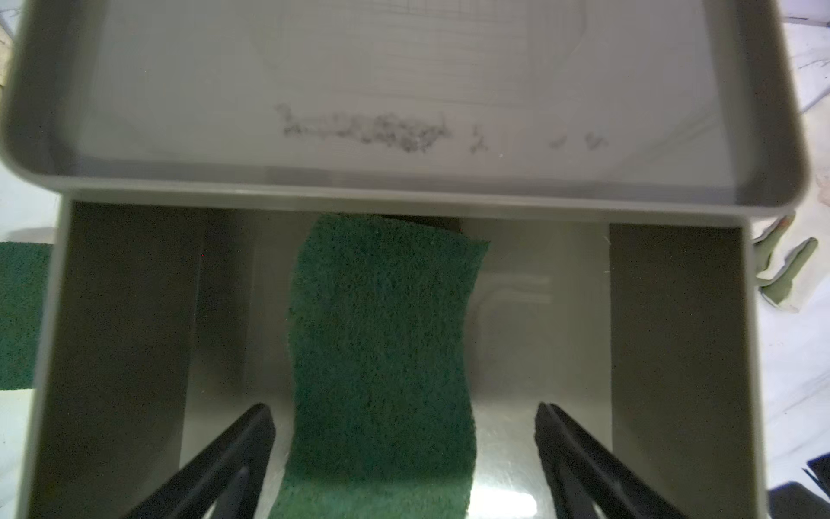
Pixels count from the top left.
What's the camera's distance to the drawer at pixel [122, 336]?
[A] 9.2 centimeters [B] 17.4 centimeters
[A]
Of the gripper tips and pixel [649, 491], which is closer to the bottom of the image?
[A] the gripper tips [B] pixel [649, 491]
[B]
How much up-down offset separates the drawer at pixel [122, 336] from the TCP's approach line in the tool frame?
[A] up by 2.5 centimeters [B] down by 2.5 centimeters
[A]
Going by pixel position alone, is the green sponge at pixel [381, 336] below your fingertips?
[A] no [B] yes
[A]
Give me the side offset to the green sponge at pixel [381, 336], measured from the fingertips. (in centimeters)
left by 1.0 centimeters
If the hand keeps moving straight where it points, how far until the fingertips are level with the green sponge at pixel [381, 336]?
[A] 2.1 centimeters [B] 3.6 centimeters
[A]
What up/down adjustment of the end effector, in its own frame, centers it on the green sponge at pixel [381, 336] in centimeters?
up by 1.5 centimeters
